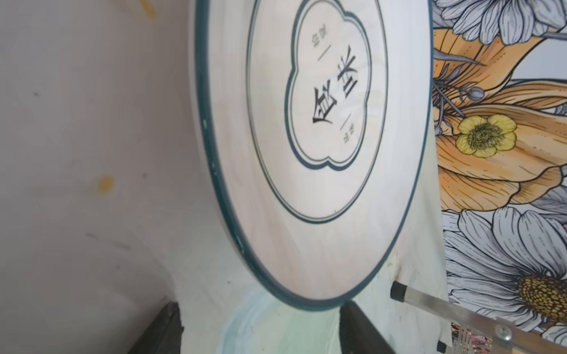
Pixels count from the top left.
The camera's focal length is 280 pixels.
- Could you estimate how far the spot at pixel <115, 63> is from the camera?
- 0.073 metres
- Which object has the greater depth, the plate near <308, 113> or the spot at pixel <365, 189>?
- the spot at pixel <365, 189>
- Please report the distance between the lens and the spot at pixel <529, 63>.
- 0.273 metres
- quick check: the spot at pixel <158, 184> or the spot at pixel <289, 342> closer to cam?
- the spot at pixel <158, 184>
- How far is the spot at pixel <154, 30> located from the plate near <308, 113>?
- 0.075 metres
